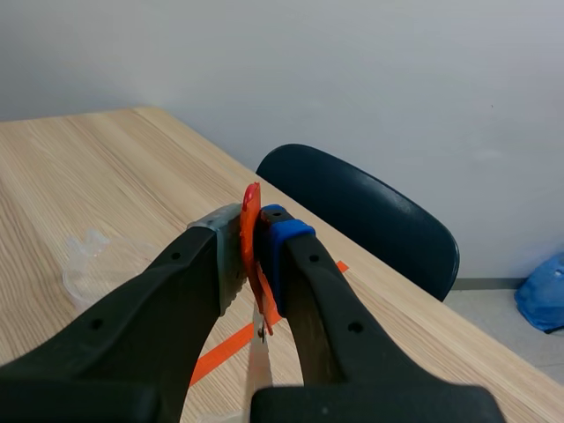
| distance camera to the surface at (44, 139) (mm) | 663 |
| the surface at (25, 135) camera depth (mm) | 660 |
| deeper object, the surface at (525, 278) vs the surface at (126, 97) | surface at (525, 278) |
